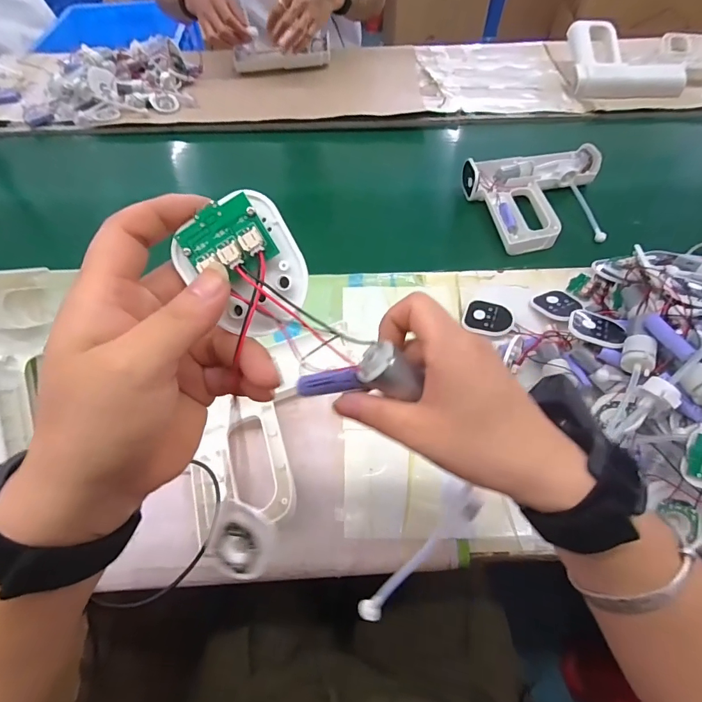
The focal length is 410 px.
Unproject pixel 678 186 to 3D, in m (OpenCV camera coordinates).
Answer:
(0.629, -0.313, 0.783)

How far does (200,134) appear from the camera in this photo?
83.6 cm

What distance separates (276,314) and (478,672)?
429mm

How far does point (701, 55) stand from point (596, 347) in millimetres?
885

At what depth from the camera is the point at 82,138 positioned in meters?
0.849

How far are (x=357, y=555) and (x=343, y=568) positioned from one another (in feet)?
0.052

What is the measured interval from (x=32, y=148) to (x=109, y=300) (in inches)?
38.41

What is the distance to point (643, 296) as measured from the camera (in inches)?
16.89

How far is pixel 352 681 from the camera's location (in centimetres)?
36.9

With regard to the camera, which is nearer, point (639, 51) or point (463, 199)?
point (463, 199)

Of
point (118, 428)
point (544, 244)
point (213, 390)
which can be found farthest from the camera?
point (544, 244)

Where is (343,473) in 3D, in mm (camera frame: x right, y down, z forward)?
(-7, 120, 396)

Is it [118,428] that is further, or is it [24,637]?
[24,637]

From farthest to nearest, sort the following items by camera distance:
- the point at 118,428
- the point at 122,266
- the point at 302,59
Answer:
the point at 302,59, the point at 122,266, the point at 118,428

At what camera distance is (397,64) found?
3.047 ft

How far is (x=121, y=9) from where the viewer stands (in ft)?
4.832

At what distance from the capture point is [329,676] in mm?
380

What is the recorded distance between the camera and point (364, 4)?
937mm

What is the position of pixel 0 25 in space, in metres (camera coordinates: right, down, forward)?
(-1.067, -0.987, 1.290)

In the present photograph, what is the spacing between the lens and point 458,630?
43.1 centimetres

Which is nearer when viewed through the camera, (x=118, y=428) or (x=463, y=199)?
(x=118, y=428)

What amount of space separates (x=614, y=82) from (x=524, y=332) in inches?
26.33

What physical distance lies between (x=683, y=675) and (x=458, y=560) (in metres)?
0.167
